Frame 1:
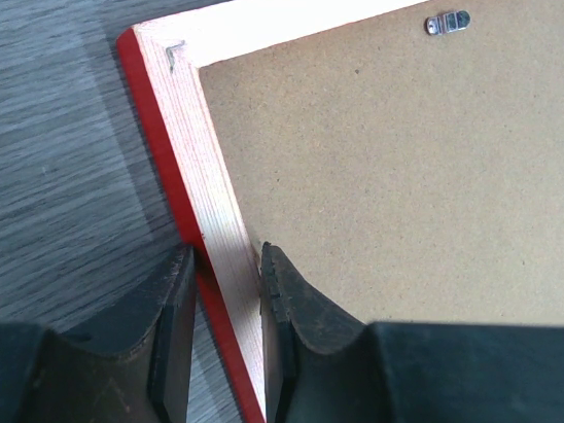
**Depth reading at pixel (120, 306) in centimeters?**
9cm

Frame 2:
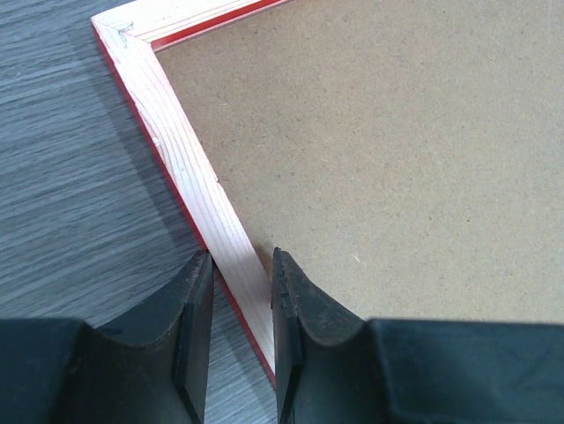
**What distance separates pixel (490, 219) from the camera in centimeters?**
19cm

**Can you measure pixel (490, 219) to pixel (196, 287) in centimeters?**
16cm

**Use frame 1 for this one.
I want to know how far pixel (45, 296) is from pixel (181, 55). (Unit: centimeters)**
8cm

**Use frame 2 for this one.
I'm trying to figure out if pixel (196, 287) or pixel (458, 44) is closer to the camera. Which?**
pixel (196, 287)

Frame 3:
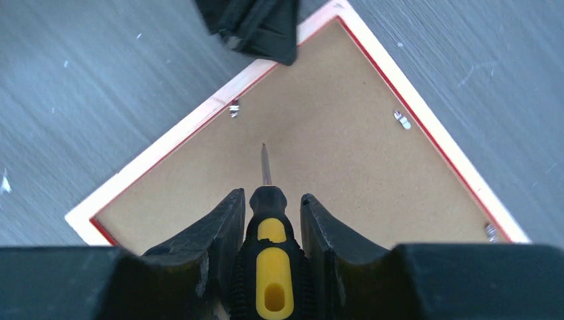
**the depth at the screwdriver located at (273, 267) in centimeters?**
10cm

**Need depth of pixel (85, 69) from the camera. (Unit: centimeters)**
27cm

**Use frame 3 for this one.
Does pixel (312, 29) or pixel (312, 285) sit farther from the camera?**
pixel (312, 29)

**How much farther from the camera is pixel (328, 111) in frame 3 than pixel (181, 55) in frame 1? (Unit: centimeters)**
16cm

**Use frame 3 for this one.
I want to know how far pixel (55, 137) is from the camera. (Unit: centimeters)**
27cm

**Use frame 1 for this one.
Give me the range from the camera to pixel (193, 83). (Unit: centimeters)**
13cm

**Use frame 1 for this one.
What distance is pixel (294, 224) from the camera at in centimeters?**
16cm

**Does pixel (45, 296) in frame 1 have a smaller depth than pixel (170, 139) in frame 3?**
yes

